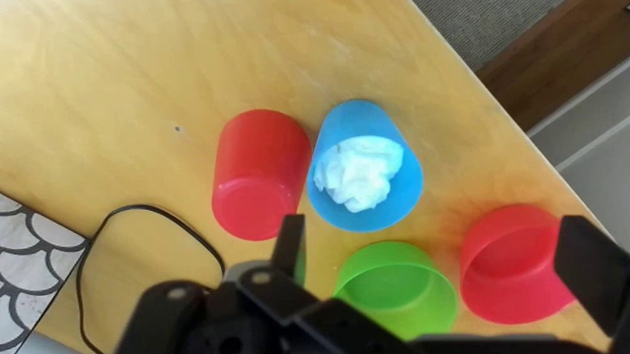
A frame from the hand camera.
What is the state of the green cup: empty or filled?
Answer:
Empty
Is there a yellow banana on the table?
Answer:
No, there is no banana on the table.
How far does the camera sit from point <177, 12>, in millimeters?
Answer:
329 millimetres
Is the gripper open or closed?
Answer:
Open
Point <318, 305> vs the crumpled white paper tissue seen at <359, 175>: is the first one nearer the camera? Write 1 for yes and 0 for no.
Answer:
1
